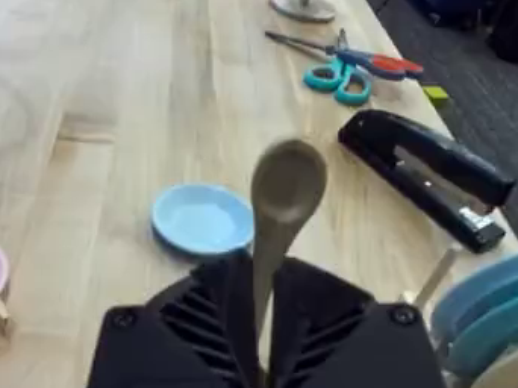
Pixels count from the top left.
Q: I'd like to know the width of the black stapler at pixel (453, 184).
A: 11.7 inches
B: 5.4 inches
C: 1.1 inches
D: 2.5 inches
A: D: 2.5 inches
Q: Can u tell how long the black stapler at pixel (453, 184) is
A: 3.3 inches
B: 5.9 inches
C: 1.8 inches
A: B: 5.9 inches
